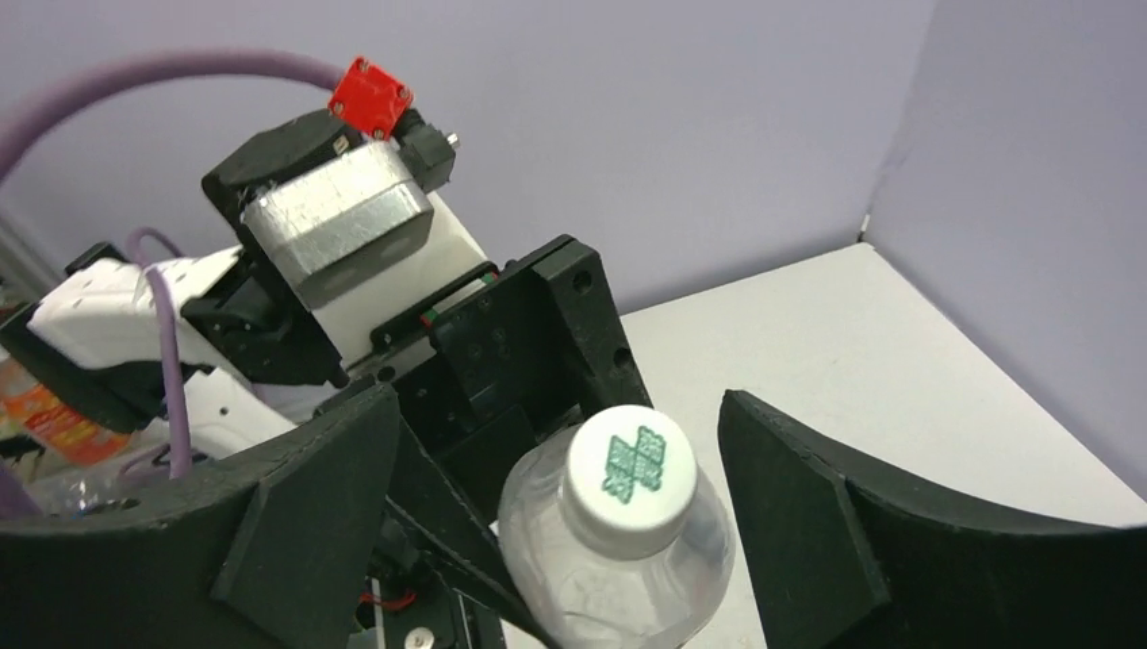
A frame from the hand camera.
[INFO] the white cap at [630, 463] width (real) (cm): 2.8
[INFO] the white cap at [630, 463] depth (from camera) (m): 0.127
